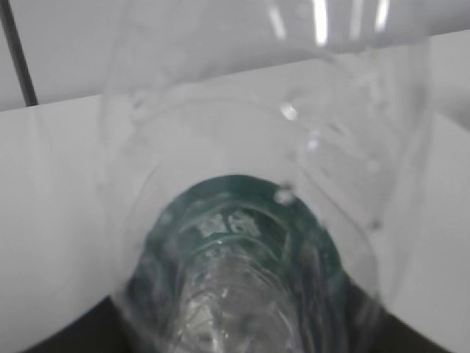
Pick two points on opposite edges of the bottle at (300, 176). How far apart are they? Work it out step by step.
True span ~ 21.2 cm
Endpoints: (103, 176), (420, 176)
Apparent span = 420 - 103 = 317 px
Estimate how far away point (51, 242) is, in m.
0.184
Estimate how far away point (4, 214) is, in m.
0.195
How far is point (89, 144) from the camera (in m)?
0.247
